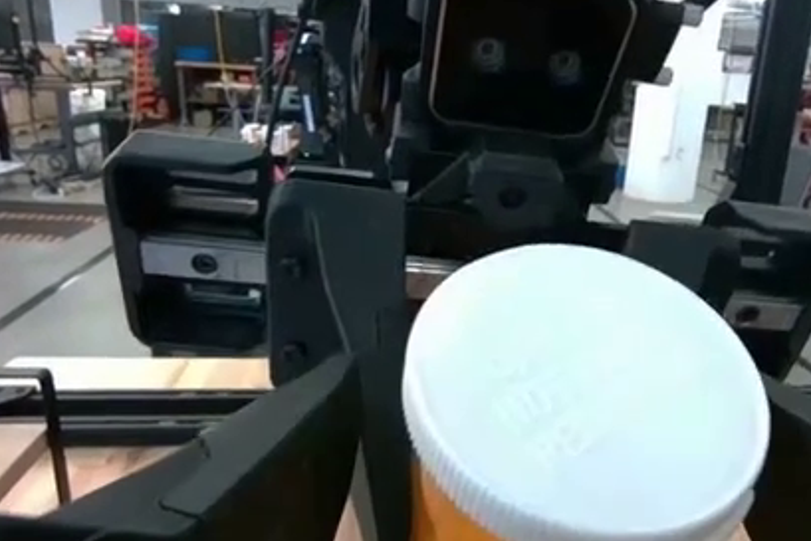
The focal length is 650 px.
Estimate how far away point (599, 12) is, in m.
0.164
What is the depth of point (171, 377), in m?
0.697
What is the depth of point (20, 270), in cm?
334.3
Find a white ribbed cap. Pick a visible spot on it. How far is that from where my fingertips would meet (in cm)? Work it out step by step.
Where the fingertips would meet: pixel (549, 393), depth ≈ 11.0 cm
White ribbed cap: pixel (585, 403), depth ≈ 7.4 cm
Ahead = object depth − fingertip depth = 7.4 − 11.0 = -3.6 cm
Right of the fingertips ≈ 0.1 cm
Down from the fingertips ≈ -0.5 cm
Straight-line distance = √(ahead² + right² + down²) = √((-3.6)² + 0.1² + (-0.5)²) = 3.6 cm
